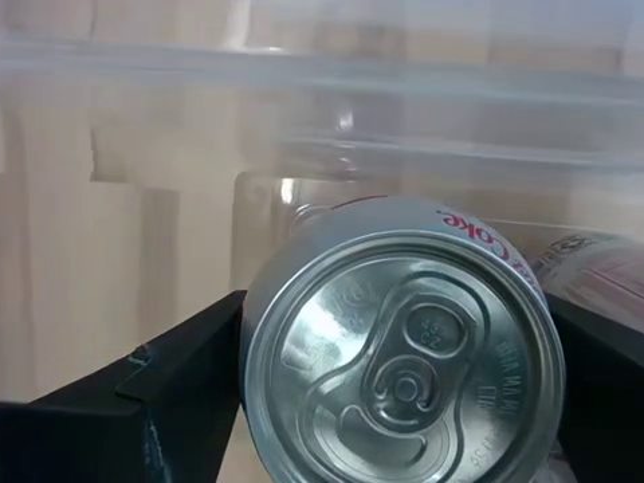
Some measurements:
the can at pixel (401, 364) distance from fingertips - 0.029 m
